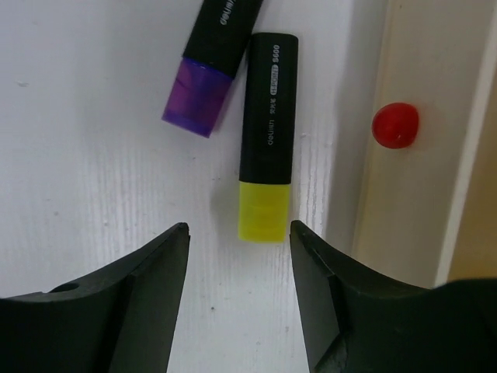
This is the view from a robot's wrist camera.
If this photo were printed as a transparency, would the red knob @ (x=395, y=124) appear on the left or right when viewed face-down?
left
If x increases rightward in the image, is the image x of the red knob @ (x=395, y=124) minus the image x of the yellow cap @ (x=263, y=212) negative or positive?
positive
